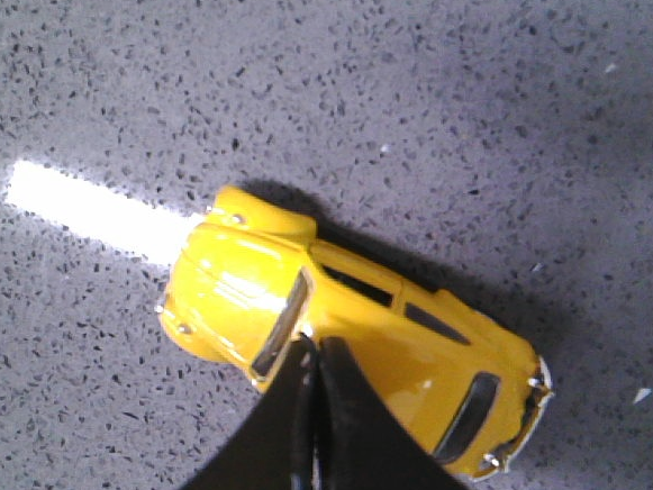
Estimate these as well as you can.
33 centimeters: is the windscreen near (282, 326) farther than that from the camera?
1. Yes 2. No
2
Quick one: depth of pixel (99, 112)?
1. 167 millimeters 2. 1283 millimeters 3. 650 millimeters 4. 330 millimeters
1
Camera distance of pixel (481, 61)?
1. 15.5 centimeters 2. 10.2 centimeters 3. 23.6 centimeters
1
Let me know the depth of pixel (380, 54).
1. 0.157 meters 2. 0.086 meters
1
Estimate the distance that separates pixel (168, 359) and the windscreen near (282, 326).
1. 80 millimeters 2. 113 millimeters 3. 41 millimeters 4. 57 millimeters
4
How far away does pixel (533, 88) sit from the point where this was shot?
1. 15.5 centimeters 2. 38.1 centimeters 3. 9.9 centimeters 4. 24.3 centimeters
1
